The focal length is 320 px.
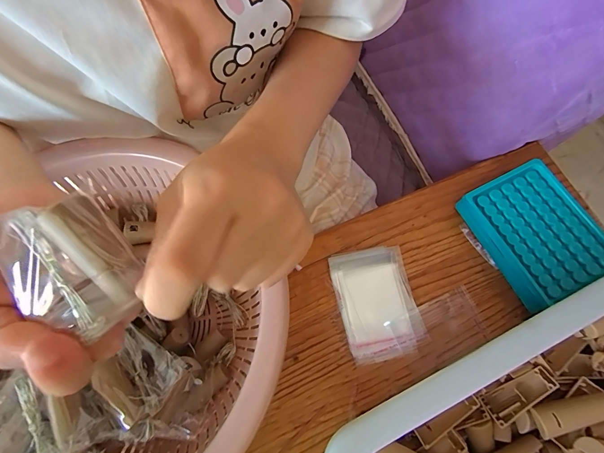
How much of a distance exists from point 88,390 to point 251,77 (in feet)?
0.812

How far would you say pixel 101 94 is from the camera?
0.206m

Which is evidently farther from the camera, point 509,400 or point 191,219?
point 509,400

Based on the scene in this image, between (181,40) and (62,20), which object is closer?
(62,20)

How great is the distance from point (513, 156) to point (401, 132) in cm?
15.8

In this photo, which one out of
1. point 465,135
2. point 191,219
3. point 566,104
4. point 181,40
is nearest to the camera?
point 191,219

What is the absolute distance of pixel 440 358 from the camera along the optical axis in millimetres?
312

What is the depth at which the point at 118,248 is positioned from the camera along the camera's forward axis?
13.5 centimetres

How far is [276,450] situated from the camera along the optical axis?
28.7 centimetres

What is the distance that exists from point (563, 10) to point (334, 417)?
39.4cm

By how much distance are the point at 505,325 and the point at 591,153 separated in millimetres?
1016

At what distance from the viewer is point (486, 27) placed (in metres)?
0.310

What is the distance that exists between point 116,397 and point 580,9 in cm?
44.0

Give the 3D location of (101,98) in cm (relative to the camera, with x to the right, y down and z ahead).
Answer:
(-13.2, -8.4, 20.9)

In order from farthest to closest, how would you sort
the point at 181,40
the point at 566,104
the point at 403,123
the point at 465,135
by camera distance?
the point at 403,123
the point at 465,135
the point at 566,104
the point at 181,40

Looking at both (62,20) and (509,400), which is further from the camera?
(509,400)

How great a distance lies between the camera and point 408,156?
1.586 feet

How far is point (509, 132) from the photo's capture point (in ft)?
1.099

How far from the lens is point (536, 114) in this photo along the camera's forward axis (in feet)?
1.012

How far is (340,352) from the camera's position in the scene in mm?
311

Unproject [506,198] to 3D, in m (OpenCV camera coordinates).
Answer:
(0.210, -0.028, 0.324)

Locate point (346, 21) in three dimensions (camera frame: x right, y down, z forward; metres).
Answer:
(0.034, -0.156, 0.241)

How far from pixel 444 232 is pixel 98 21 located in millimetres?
336
